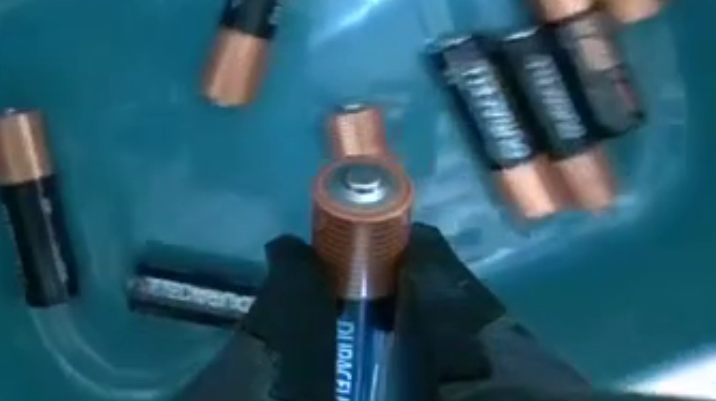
Query: How wide is the copper-topped dark battery at (x=22, y=161), for grasping purposes?
Result: 1.4 cm
Query: How wide is the dark copper-ended battery at (x=474, y=78), for grasping purposes?
Result: 1.3 cm
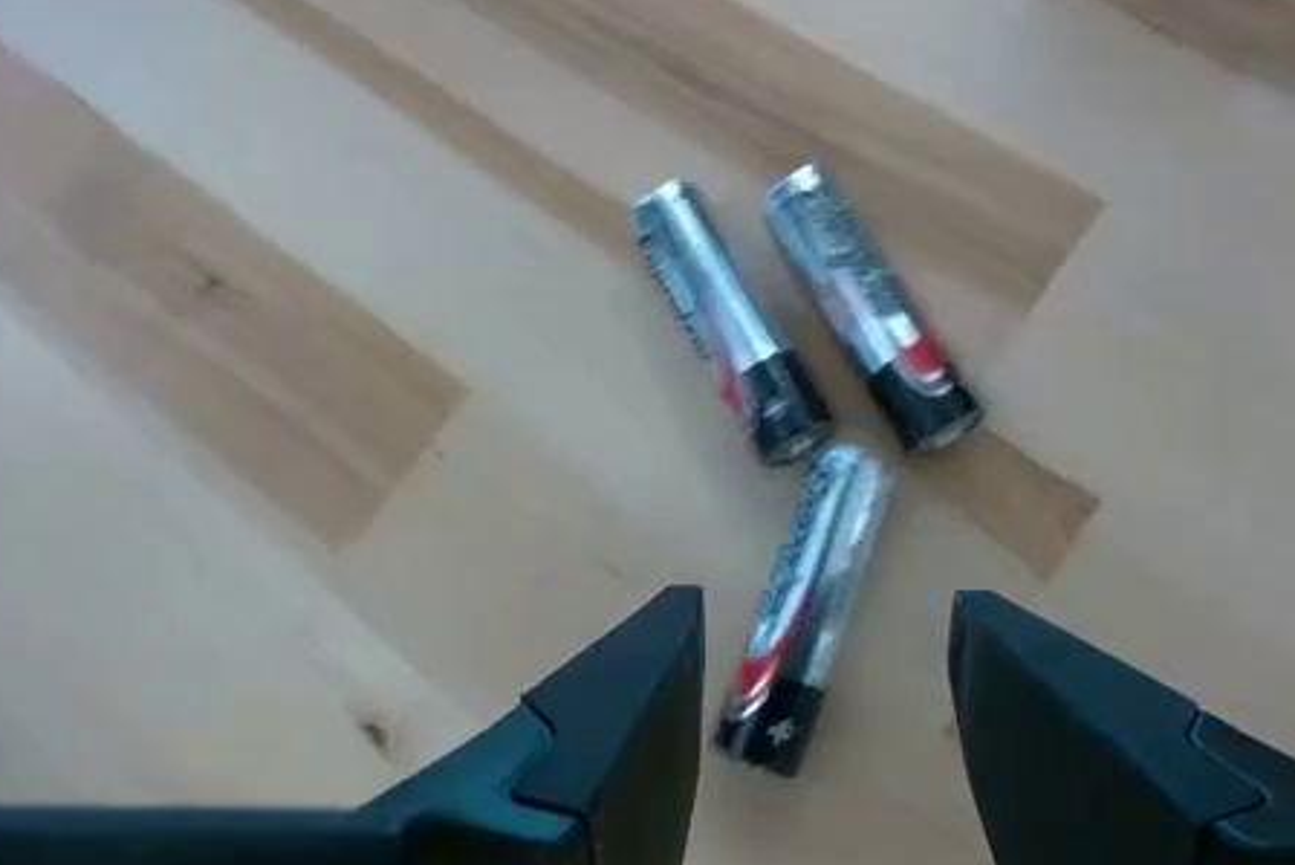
Query: How wide is the black-and-copper battery at (x=805, y=608), for grasping purposes?
Result: 1.3 cm
